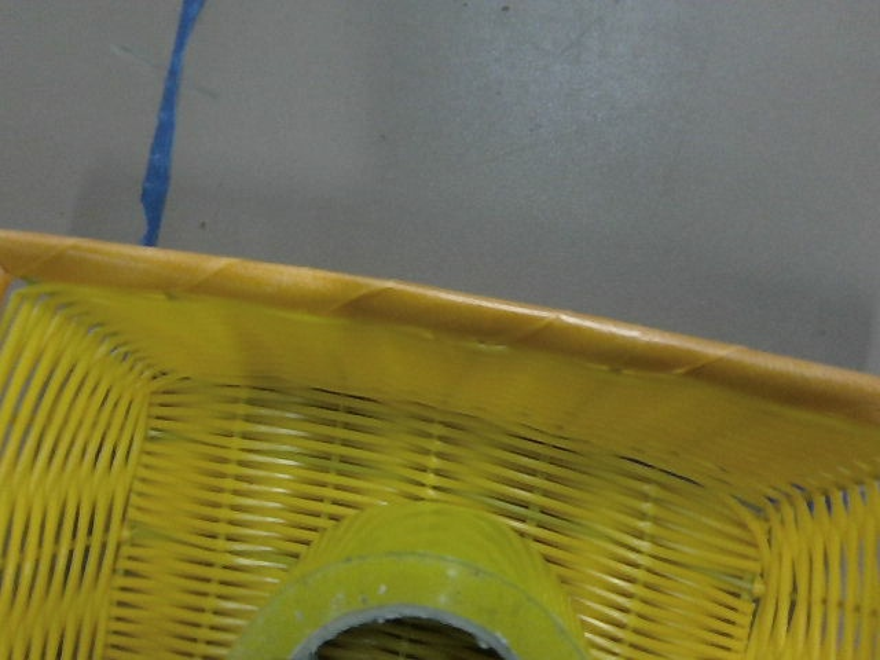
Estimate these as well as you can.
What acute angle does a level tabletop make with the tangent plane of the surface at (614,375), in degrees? 67 degrees
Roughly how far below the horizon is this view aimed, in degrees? 86 degrees
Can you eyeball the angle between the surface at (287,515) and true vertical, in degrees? 87 degrees
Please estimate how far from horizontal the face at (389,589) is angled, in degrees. 17 degrees
